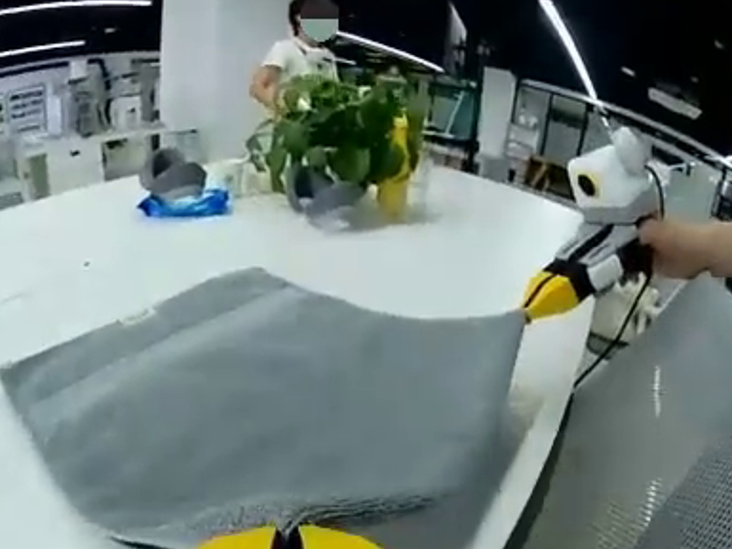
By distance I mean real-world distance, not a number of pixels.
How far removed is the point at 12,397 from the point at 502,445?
422 mm

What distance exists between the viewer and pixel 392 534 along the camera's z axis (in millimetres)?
208

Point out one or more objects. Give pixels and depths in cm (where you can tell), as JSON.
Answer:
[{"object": "blue packet", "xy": [183, 202], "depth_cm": 69.8}, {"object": "white mesh chair", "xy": [696, 529]}, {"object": "potted plant", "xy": [345, 139], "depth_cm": 74.6}, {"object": "grey towel", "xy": [259, 405], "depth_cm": 29.0}]

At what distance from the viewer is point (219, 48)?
2835 mm

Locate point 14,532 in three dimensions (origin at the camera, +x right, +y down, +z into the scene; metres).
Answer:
(-0.211, 0.150, 0.134)

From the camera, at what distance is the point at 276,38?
3170 mm

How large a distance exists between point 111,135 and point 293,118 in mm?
2469

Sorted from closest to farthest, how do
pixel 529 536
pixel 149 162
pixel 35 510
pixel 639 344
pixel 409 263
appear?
pixel 35 510 < pixel 529 536 < pixel 639 344 < pixel 409 263 < pixel 149 162

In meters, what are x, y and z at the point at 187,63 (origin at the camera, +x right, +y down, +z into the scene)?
(-1.508, -2.017, 3.078)

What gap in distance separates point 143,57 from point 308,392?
250.02 inches

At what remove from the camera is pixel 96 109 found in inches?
108.53

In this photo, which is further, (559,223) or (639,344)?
(559,223)

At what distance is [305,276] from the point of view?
52.1 cm

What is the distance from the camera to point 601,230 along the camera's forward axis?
337 mm

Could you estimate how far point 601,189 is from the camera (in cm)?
31.2

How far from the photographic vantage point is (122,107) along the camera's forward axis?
296.3 centimetres

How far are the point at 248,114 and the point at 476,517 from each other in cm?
355.1

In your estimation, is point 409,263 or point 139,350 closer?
point 139,350
